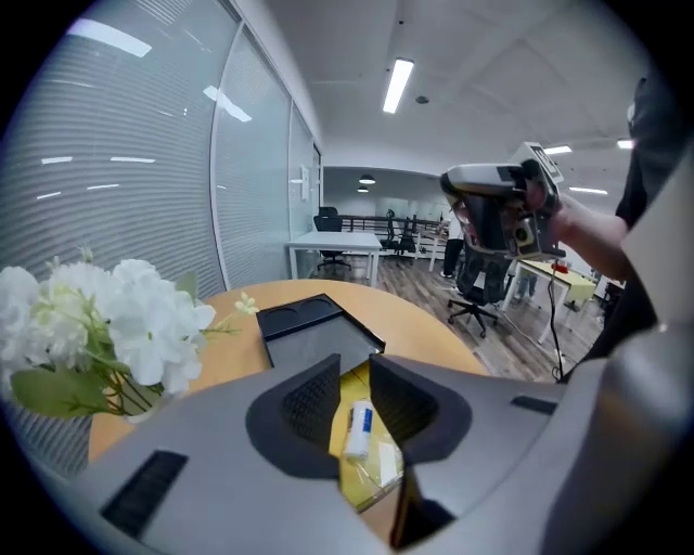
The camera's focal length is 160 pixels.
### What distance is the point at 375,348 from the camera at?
Around 12.2 in.

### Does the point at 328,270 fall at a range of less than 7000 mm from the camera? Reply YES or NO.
YES

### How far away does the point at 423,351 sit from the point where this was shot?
The depth is 14.8 in.

